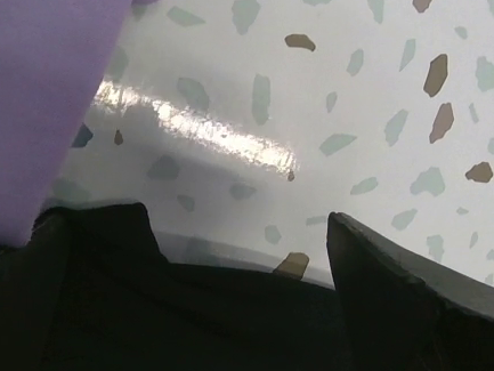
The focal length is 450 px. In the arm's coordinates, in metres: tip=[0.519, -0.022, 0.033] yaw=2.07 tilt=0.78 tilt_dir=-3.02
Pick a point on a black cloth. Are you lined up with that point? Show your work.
Black cloth: at (156, 338)
Spot straight below the gripper: (178, 206)
Gap right in the image ≈ -0.007 m
Gap up in the image ≈ -0.058 m
Image right, in the arm's axes = (cos(yaw), sin(yaw)) = (cos(2.07), sin(2.07)) = (-0.479, 0.878)
Image up, in the arm's axes = (-sin(yaw), cos(yaw)) = (-0.878, -0.479)
Move = gap right × image right + gap up × image up = -0.007 × (-0.479, 0.878) + (-0.058) × (-0.878, -0.479) = (0.054, 0.022) m
New position = tip + move = (0.519, -0.022) + (0.054, 0.022) = (0.573, 0.000) m
Length of the move = √(0.054² + 0.022²) = 0.058 m
Lined up (within 0.02 m)? 0.058 ≥ 0.02, so no
